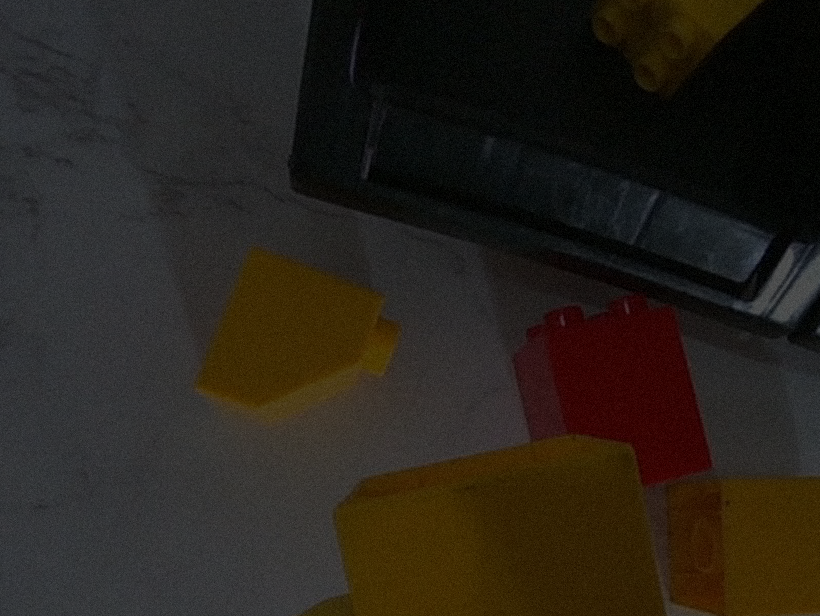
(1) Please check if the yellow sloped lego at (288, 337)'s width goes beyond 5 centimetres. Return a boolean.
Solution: false
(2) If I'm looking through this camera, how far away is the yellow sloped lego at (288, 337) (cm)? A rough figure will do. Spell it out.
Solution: sixteen centimetres
